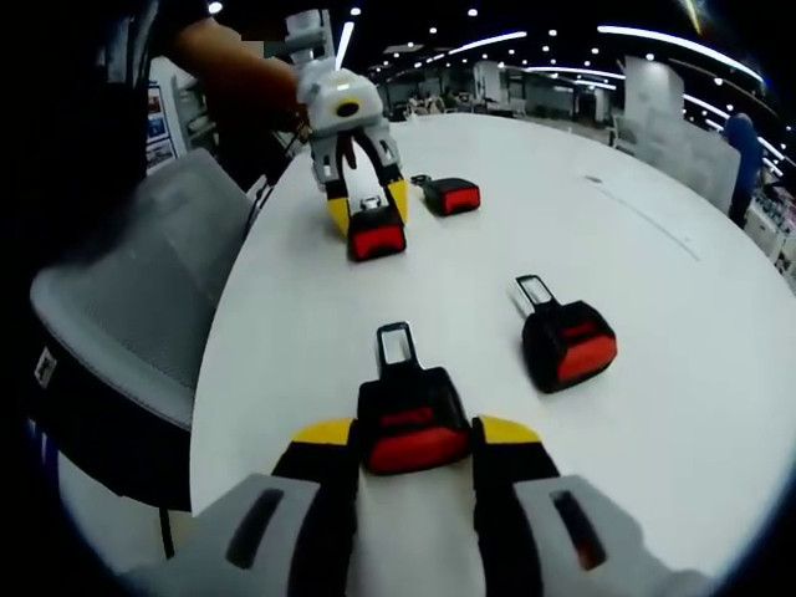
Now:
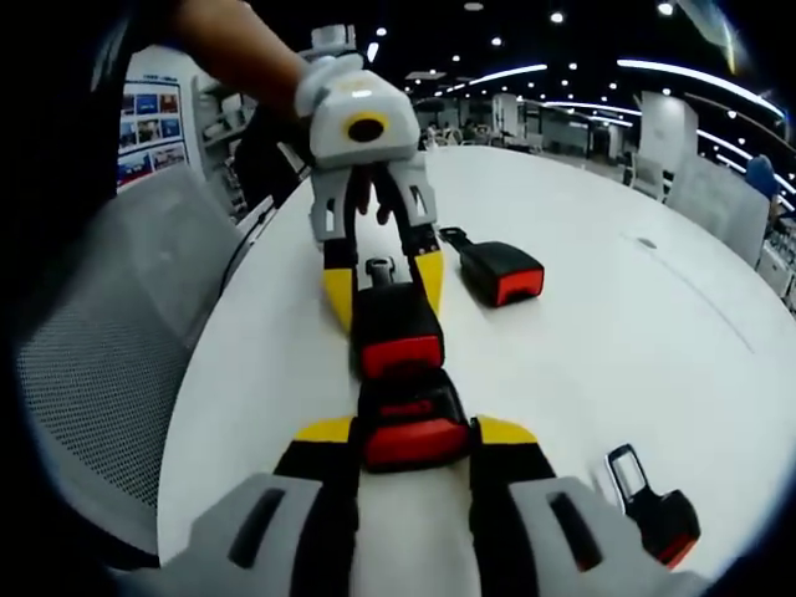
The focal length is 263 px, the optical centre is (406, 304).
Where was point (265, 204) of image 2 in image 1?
[260, 183]
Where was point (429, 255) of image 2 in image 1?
[397, 183]
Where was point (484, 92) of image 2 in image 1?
[464, 61]
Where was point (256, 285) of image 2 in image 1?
[273, 229]
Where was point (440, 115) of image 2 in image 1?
[421, 85]
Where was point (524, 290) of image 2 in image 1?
[466, 203]
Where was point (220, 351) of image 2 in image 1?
[252, 269]
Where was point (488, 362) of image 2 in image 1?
[437, 243]
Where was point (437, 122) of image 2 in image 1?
[418, 93]
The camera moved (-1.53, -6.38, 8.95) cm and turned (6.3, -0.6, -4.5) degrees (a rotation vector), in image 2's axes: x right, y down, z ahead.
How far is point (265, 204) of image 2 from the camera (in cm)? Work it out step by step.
In image 1: (260, 183)
Lens distortion: too large to triangulate
Depth ≈ 78.8 cm
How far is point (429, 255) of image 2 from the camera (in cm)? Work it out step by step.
In image 1: (397, 183)
Lens distortion: too large to triangulate
Depth ≈ 18.3 cm
